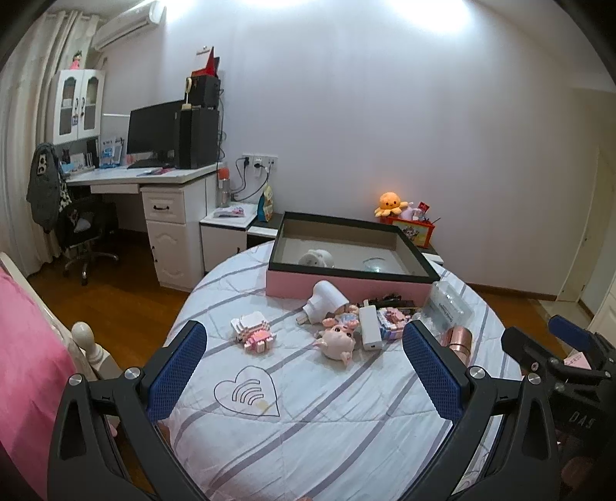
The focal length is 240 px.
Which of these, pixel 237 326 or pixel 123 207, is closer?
pixel 237 326

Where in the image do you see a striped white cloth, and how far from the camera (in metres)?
(308,405), 0.203 metres

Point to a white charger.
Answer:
[370, 328]

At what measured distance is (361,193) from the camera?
4.945 ft

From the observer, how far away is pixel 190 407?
18.0cm

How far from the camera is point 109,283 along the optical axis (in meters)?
1.283

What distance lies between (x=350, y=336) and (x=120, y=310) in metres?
1.464

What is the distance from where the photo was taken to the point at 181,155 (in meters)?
1.168

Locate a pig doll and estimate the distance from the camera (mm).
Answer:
(337,341), 255 mm

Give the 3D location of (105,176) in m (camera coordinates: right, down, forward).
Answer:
(-1.336, -0.527, 1.132)

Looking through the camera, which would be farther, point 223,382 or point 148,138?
point 148,138

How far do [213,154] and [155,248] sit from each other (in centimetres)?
70.1

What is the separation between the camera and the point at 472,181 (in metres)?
1.339

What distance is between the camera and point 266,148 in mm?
1444

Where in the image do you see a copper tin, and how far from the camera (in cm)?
[458,343], 23.9 cm

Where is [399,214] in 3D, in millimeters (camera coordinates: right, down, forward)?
(594, -238, 1348)

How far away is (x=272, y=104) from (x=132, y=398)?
1.613 meters

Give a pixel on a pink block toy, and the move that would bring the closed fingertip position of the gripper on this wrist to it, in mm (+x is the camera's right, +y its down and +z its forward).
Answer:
(256, 337), offset (-53, 61, 128)

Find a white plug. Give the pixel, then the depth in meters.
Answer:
(325, 299), 0.304 meters

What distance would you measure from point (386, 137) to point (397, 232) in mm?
1084

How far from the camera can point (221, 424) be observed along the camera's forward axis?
170 mm

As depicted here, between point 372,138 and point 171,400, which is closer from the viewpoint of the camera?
point 171,400

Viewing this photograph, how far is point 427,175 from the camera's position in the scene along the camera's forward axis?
138.8cm
